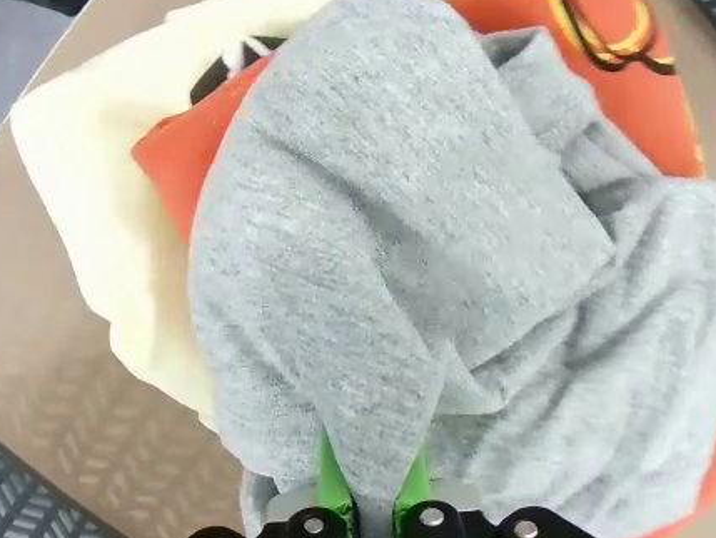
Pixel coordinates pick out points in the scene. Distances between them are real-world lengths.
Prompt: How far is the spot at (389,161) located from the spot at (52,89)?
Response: Straight line: 144 millimeters.

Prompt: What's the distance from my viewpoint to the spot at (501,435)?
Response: Roughly 155 millimeters from the viewpoint.

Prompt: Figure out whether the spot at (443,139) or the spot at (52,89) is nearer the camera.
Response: Should be the spot at (443,139).

